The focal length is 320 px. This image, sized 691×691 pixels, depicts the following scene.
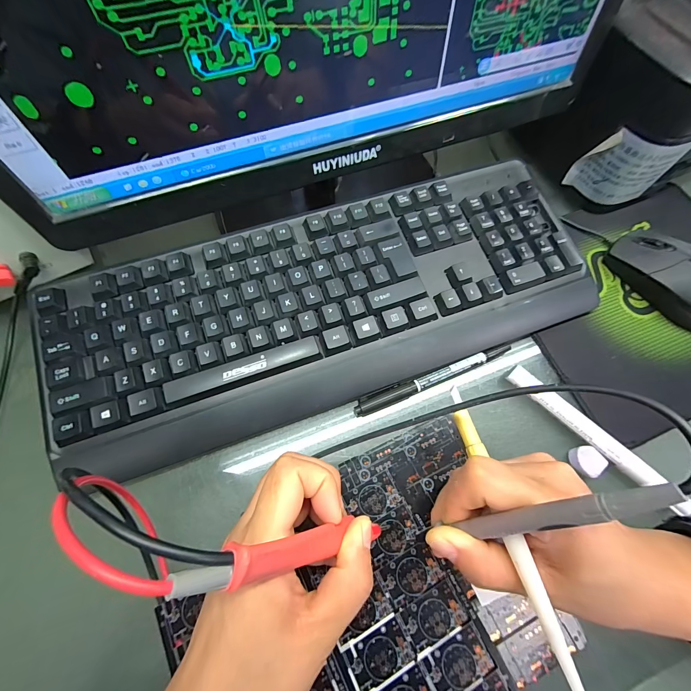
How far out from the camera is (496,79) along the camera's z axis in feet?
0.801

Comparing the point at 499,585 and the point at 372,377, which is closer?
the point at 499,585

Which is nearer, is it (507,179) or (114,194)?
(114,194)

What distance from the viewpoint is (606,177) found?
293 mm

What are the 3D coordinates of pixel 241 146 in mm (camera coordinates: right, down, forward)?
(-71, -136, 217)

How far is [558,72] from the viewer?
10.18 inches

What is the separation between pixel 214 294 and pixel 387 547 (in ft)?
0.702

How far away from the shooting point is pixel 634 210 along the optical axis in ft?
1.146

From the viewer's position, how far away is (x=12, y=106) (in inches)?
6.47

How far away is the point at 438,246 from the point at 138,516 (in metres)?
0.282

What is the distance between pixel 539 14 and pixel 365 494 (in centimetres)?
34.9

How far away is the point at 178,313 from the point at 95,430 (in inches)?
3.75

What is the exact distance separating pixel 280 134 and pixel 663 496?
275 millimetres

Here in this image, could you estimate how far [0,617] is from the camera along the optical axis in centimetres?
19.4

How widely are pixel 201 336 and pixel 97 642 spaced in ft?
0.667

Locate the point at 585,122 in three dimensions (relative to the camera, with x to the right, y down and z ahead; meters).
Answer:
(0.215, -0.200, 0.284)

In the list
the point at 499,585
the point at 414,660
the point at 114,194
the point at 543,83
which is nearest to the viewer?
the point at 499,585

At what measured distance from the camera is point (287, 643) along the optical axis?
129 mm

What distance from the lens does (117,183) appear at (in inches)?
8.20

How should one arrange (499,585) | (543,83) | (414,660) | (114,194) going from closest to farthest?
(499,585) < (414,660) < (114,194) < (543,83)

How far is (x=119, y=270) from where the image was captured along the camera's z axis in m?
0.242

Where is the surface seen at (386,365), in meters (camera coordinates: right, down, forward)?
(0.032, 0.016, 0.247)

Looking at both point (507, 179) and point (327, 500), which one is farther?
point (507, 179)
